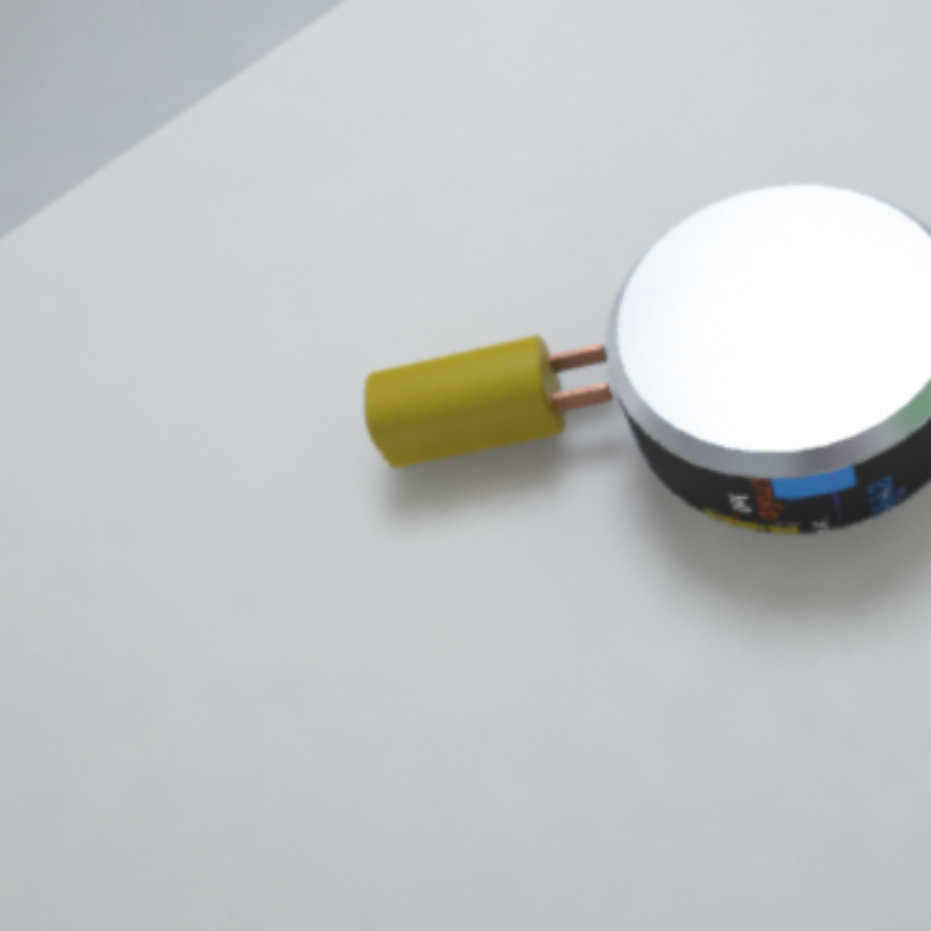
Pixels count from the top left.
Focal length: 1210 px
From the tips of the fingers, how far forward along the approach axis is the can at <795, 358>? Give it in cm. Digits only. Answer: 17.5
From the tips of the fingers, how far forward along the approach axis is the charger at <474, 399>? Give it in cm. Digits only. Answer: 20.8
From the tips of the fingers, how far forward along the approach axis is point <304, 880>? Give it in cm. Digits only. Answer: 15.5
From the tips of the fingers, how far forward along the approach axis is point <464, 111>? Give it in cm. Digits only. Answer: 32.9
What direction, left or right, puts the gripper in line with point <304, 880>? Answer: left
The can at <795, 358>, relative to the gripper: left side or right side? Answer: right
